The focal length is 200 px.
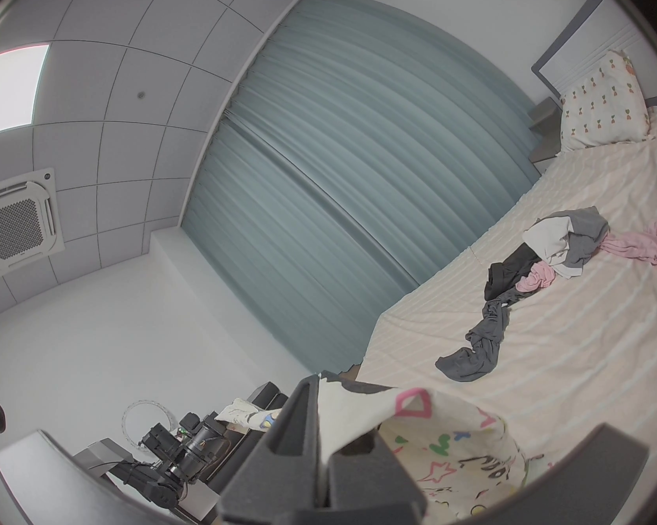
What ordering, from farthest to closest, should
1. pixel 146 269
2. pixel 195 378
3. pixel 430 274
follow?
pixel 146 269 → pixel 195 378 → pixel 430 274

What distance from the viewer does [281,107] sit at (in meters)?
1.540

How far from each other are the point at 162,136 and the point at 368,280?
2396 mm

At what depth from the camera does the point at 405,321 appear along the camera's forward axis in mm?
1071

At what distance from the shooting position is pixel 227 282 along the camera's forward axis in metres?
2.387

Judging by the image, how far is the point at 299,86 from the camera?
1430 mm

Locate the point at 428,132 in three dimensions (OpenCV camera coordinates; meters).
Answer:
(0.718, -0.929, 1.236)

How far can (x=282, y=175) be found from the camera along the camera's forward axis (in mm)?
1728

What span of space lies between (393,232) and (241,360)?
2065mm

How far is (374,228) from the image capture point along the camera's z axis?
5.182ft

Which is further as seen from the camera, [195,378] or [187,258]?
[187,258]

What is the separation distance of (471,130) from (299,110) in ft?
4.441

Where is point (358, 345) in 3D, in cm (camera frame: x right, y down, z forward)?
(30.7, 83.7, 195.5)

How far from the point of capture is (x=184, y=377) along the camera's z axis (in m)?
1.656

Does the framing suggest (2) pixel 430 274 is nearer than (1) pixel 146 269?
Yes

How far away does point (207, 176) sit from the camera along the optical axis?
2065 millimetres

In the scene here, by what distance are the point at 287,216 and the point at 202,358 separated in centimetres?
185.0

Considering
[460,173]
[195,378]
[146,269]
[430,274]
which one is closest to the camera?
[460,173]

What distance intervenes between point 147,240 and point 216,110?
187.9cm

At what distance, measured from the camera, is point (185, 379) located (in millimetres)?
1649

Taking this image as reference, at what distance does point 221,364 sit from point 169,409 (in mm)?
766

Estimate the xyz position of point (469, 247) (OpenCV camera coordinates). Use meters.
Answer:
(0.861, -0.099, 1.105)

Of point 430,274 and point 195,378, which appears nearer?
point 430,274
